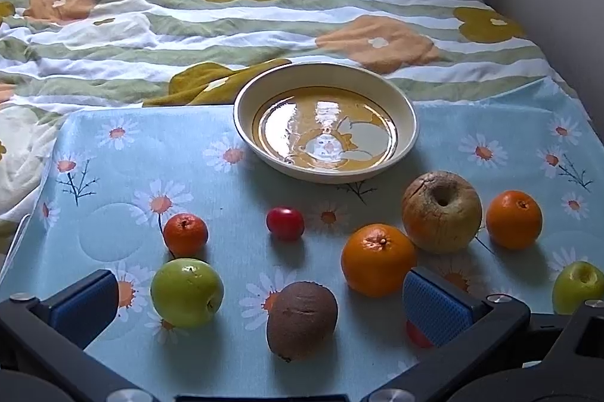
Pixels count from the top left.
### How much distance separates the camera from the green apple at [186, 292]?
30.7 centimetres

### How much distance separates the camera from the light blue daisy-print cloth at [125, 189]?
44.0 centimetres

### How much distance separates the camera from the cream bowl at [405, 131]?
46.5 centimetres

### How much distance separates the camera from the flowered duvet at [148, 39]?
103.5 centimetres

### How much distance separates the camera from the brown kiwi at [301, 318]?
30.0 centimetres

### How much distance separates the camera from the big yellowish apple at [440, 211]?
34.3 centimetres

